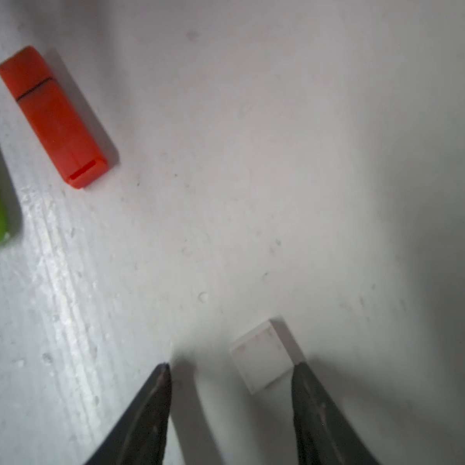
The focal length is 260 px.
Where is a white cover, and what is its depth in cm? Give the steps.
Position in the image: (263, 353)
Endpoints: (238, 369), (283, 344)
Apparent span = sqrt((283 - 238)^2 + (369 - 344)^2) = 51 px
Actual span: about 1.9 cm
Distance from the camera = focal length * actual span / apparent span = 260 * 1.9 / 51 = 9.7 cm
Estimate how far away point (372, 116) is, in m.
0.11
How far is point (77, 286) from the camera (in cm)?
10.0
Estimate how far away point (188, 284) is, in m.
0.10
